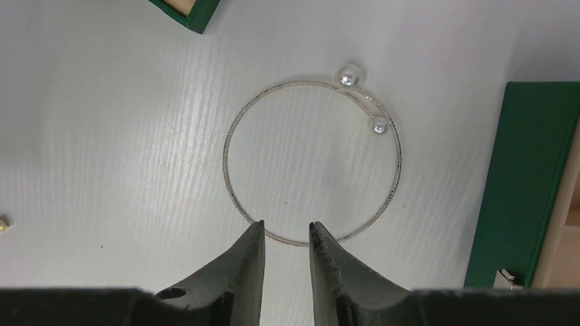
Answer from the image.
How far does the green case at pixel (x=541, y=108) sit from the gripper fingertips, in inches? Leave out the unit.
5.3
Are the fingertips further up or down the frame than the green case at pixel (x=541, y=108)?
down
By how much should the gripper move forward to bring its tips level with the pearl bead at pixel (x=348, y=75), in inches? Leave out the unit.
3.5
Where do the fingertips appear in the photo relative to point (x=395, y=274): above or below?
above
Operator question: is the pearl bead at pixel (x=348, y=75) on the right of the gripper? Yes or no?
yes
